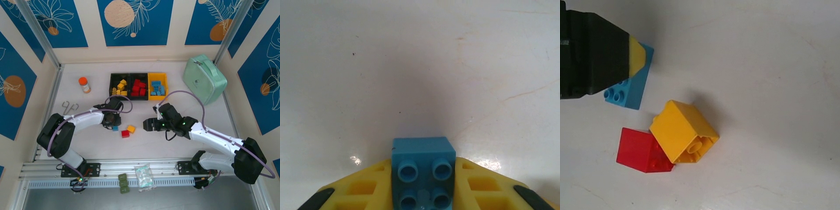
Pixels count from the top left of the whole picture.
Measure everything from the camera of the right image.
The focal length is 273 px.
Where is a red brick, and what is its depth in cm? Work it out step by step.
Position in the image: (639, 150)
Edge pixels: (642, 171), (650, 134)
Span in pixels = √((650 − 642)² + (171 − 134)²) = 38 px
True span ≈ 3.1 cm
Depth = focal length × true span / span in pixels = 273 × 3.1 / 38 = 22.3 cm
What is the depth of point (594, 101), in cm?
31.4
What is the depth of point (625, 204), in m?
0.27
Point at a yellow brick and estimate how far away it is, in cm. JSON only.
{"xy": [684, 132], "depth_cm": 20.0}
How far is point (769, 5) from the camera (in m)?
0.21
